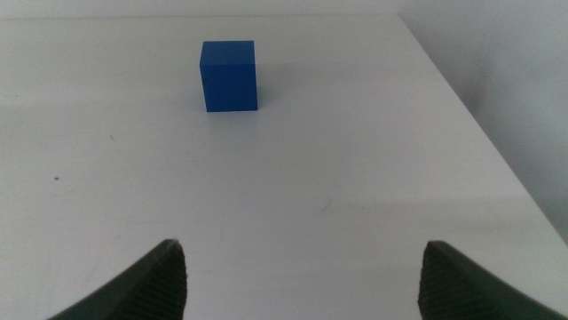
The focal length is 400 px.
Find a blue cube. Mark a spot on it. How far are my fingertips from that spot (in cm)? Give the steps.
Where the fingertips would meet: at (302, 270), depth: about 11.9 cm
Blue cube: at (229, 76), depth: about 37.1 cm
Forward = object depth - fingertip depth = 37.1 - 11.9 = 25.2 cm
Right of the fingertips: about -5.2 cm
Down from the fingertips: about -11.2 cm
Straight-line distance = sqrt(forward^2 + right^2 + down^2) = sqrt(25.2^2 + (-5.2)^2 + (-11.2)^2) = 28.1 cm
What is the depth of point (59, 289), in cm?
24.1
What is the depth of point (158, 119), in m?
0.386
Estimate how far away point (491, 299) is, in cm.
8.3
